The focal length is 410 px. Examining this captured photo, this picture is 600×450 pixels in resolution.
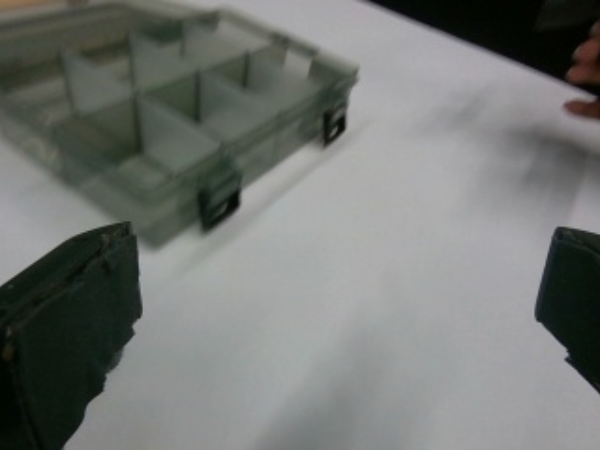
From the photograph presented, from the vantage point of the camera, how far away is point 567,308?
78 millimetres

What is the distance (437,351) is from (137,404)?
0.130 meters

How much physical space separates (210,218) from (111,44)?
14.9 cm

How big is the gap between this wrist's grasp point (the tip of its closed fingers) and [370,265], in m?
0.110

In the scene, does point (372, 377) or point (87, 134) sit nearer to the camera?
point (372, 377)

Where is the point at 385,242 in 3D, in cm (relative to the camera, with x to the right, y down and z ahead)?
(4.9, 1.0, 23.2)

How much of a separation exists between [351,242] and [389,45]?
1.030 feet

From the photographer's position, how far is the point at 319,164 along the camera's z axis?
273 mm

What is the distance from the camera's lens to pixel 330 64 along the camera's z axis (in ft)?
0.993

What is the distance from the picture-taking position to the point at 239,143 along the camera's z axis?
8.06 inches

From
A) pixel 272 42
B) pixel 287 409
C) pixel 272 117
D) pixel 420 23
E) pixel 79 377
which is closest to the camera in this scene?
pixel 79 377

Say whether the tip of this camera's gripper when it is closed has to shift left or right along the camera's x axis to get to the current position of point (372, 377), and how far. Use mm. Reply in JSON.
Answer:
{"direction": "right", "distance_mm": 21}

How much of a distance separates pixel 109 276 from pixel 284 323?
0.118 metres

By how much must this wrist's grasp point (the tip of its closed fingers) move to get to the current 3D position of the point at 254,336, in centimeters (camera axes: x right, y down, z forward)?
(-3.0, 4.1, 6.3)

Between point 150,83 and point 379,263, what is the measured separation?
196 mm

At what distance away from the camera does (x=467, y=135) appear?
0.341m

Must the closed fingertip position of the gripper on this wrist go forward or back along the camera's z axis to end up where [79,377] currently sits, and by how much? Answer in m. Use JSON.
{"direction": "back", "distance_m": 0.047}

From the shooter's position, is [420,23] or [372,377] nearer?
[372,377]

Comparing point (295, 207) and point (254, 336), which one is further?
point (295, 207)

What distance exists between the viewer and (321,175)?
265 millimetres

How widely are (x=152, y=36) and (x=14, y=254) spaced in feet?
0.610

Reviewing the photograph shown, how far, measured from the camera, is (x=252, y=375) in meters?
0.164

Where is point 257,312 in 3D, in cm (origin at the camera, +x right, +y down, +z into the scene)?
(-1.9, 4.0, 18.5)

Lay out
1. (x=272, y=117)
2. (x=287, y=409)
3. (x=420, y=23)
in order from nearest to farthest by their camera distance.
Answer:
(x=287, y=409) < (x=272, y=117) < (x=420, y=23)

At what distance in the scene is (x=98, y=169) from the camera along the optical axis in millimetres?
176

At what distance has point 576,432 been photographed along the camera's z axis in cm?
17.5

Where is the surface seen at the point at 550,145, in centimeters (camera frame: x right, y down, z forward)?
(22.1, -7.1, 35.8)
